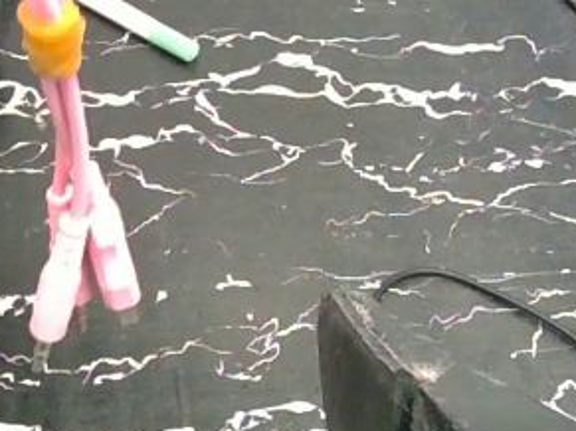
I need the actual distance from the spot at pixel (183, 172) to the spot at pixel (115, 46), not the on-screen one. [inches]
=> 4in
does the spot at pixel (442, 263) exceed 10in in distance from the camera
Reply YES or NO.
=> YES
Quick one: depth of the spot at pixel (394, 384)? [inches]
=> 4in
Not the pixel distance, the real one: how far is the spot at pixel (309, 265) from the spot at pixel (442, 263)? [inches]
=> 3in
